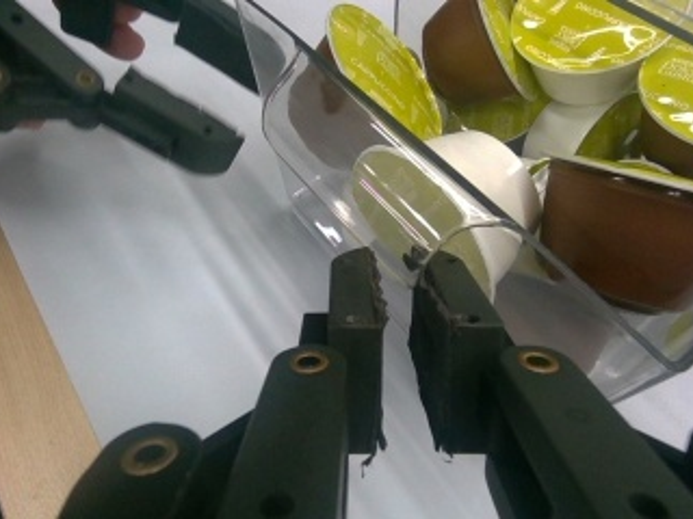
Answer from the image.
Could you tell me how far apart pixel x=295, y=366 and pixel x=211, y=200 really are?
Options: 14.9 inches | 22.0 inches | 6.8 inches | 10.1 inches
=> 6.8 inches
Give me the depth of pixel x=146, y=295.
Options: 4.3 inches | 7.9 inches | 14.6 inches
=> 7.9 inches
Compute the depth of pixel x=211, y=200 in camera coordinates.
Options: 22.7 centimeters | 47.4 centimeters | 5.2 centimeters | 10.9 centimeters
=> 22.7 centimeters
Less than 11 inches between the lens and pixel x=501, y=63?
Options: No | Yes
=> Yes
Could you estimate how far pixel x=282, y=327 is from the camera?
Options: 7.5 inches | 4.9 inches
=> 7.5 inches
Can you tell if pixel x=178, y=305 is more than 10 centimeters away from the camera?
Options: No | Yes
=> Yes
